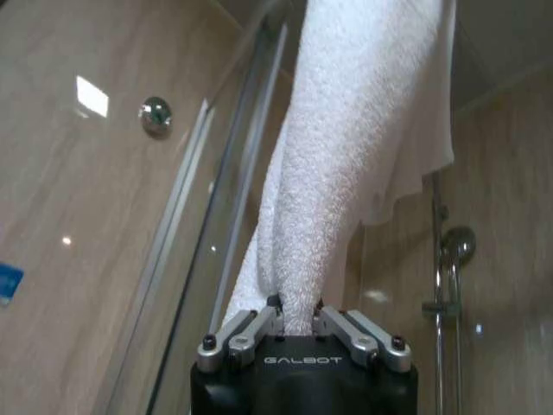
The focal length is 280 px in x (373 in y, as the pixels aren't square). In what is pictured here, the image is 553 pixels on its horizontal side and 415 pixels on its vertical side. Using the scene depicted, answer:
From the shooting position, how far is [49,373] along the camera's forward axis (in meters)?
0.601

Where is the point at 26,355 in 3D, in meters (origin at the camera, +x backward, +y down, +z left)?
(-0.587, 0.227, 0.529)

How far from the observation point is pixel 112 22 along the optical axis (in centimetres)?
86.2

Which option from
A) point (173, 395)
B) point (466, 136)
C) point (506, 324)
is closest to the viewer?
point (173, 395)

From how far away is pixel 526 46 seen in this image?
0.893 m

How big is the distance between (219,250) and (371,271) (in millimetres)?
936

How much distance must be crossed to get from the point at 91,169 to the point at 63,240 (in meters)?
0.158

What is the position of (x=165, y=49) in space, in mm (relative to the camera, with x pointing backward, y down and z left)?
(-946, -409, 383)

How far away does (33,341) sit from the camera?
1.960 feet

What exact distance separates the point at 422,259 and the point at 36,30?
51.58 inches

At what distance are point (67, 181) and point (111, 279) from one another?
216mm

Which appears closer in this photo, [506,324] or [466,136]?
[506,324]

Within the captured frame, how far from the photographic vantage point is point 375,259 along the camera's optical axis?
1.227 m

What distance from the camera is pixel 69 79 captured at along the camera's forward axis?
2.495 feet

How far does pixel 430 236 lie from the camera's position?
41.38 inches

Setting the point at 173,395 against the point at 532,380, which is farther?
the point at 532,380

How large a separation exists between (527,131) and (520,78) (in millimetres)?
165

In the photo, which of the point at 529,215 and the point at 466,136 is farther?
the point at 466,136

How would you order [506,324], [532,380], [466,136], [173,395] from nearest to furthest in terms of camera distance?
[173,395], [532,380], [506,324], [466,136]

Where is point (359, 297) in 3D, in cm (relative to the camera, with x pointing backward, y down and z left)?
(-122.4, 28.2, -35.3)

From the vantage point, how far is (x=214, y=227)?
0.464m

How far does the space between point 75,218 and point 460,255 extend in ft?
3.773

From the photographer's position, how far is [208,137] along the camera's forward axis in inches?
36.89
